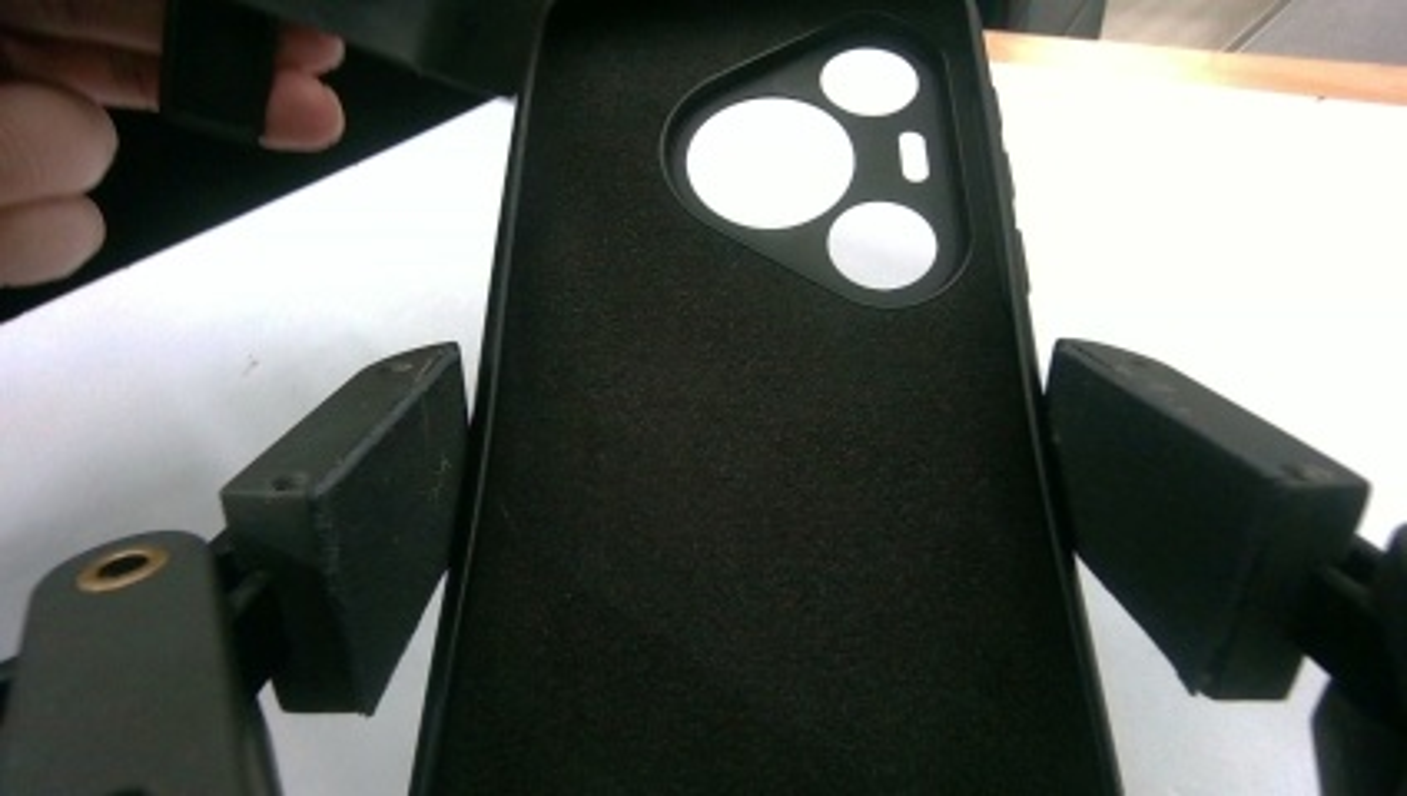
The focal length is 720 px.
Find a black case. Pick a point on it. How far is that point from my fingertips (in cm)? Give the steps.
Where the fingertips would meet: pixel (759, 439), depth ≈ 11.2 cm
Black case: pixel (764, 611), depth ≈ 8.1 cm
Forward = object depth - fingertip depth = 8.1 - 11.2 = -3.1 cm
Right of the fingertips ≈ -0.2 cm
Down from the fingertips ≈ 1.8 cm
Distance = √(forward² + right² + down²) = √((-3.1)² + (-0.2)² + 1.8²) = 3.6 cm
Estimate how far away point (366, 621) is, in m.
0.07
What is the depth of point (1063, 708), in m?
0.08
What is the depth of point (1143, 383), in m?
0.08
